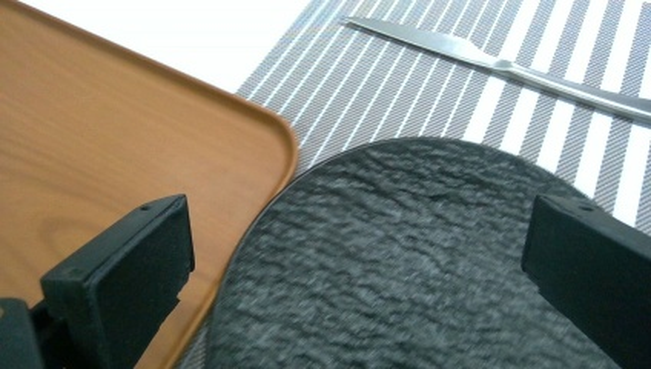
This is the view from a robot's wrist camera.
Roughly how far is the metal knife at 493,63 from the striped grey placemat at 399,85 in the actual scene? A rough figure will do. about 3in
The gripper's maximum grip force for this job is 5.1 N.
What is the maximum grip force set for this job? The maximum grip force is 5.1 N.
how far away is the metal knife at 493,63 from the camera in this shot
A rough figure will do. about 9in
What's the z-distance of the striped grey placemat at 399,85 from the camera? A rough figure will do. about 9in
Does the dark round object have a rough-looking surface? Yes, its surface looks rough and rippled.
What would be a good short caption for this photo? Gripper above a table setting
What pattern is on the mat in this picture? The mat has grey and white stripes.
